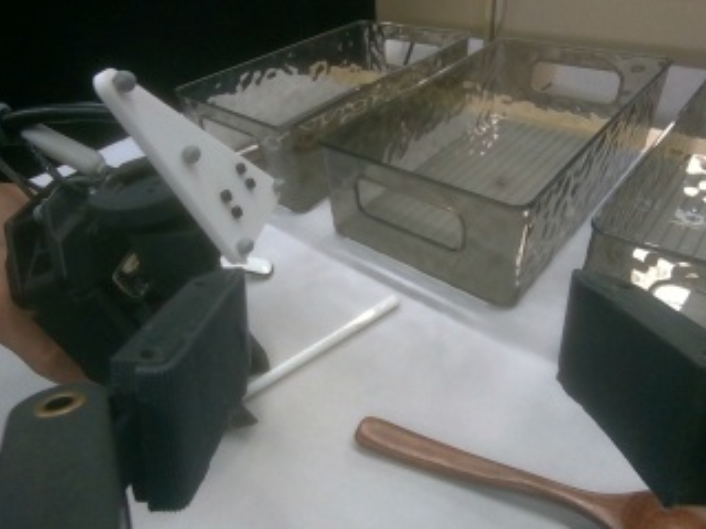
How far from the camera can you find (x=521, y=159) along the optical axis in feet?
1.393

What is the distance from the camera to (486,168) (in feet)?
1.376

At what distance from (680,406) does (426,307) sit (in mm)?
232

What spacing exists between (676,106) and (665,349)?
523mm

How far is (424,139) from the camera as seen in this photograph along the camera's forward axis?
1.388 ft

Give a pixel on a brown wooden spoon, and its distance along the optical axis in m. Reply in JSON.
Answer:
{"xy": [468, 463], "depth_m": 0.214}

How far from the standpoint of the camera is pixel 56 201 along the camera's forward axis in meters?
0.175

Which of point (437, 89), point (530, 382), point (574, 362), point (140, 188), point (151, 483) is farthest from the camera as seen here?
point (437, 89)

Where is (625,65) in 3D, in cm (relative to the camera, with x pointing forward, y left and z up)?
(39.9, -23.1, 16.9)

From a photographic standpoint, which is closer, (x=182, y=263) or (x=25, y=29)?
(x=182, y=263)

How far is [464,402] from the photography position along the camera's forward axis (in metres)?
0.250

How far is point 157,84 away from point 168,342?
645 millimetres

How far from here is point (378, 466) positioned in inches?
8.97

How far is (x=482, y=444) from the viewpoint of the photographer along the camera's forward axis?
0.230 m

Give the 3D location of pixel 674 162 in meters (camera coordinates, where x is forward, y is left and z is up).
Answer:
(0.350, -0.239, 0.076)

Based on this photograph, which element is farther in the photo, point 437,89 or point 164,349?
point 437,89

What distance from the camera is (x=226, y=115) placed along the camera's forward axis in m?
0.386

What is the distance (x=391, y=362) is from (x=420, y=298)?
0.054 metres
